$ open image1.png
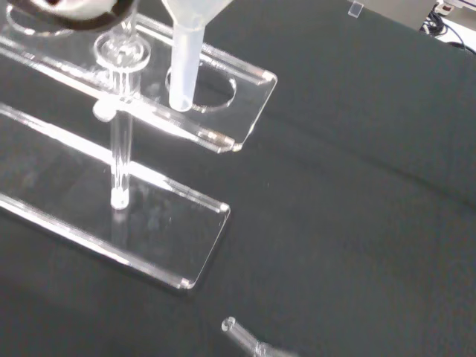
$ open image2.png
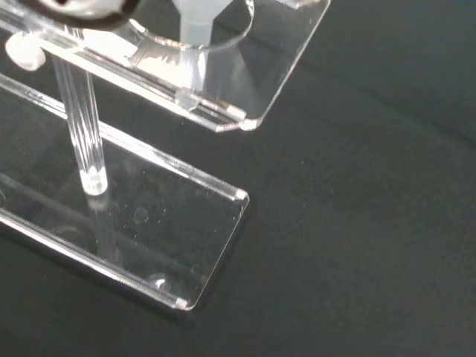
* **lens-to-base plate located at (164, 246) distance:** 31 centimetres
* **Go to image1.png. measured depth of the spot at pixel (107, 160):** 47 centimetres
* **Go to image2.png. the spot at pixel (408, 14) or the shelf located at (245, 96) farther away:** the spot at pixel (408, 14)
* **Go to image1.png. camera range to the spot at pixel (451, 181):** 57 centimetres
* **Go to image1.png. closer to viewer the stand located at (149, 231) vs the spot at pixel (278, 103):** the stand located at (149, 231)
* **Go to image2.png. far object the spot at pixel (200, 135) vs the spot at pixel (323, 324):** the spot at pixel (200, 135)
